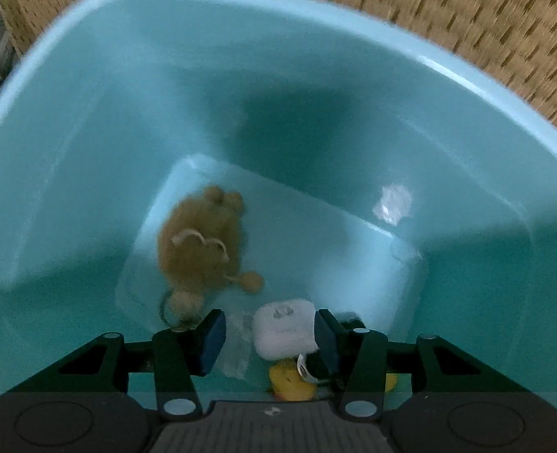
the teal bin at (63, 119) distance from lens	108mm
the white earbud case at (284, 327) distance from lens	189mm
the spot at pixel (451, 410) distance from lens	48mm
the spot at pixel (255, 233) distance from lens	220mm
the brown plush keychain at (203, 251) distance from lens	204mm
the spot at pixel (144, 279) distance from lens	211mm
